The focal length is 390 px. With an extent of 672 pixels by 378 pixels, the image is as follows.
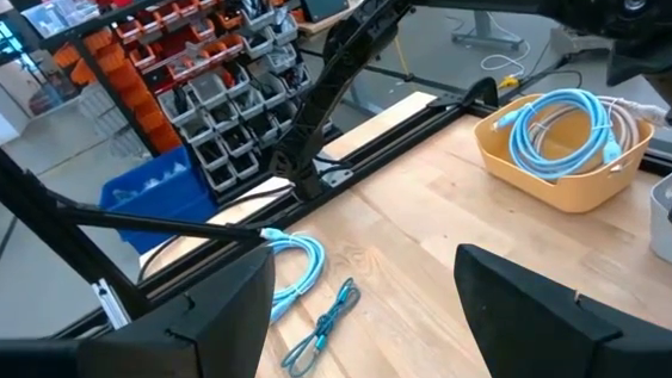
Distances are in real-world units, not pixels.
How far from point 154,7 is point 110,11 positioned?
25.1 centimetres

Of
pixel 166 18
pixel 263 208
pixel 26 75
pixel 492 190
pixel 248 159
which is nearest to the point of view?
pixel 492 190

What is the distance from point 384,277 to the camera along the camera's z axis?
54.4 cm

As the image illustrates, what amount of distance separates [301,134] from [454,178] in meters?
0.270

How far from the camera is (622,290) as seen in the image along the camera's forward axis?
0.425m

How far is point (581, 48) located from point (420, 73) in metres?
1.083

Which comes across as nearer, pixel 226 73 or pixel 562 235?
pixel 562 235

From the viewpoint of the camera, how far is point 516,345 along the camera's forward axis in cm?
7.9

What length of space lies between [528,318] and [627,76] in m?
0.325

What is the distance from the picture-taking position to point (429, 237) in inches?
22.69

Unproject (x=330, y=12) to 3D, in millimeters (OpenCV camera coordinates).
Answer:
(-38, -1047, 2301)

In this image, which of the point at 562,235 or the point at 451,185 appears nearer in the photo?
the point at 562,235

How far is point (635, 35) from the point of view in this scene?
0.283 metres

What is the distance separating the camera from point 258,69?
230.3 cm

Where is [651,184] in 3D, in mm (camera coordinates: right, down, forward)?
(420, -6, 522)

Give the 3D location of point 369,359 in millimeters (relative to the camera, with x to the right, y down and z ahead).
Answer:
(39, 202, 455)

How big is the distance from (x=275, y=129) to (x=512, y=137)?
74.46 inches

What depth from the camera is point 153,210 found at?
7.080 feet

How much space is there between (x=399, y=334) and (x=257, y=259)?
0.420 meters

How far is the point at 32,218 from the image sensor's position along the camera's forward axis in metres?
0.497

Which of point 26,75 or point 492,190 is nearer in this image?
point 492,190

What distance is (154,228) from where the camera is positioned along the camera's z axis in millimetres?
588

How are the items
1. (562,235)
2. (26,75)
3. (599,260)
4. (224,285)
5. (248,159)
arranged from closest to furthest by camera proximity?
(224,285) < (599,260) < (562,235) < (248,159) < (26,75)
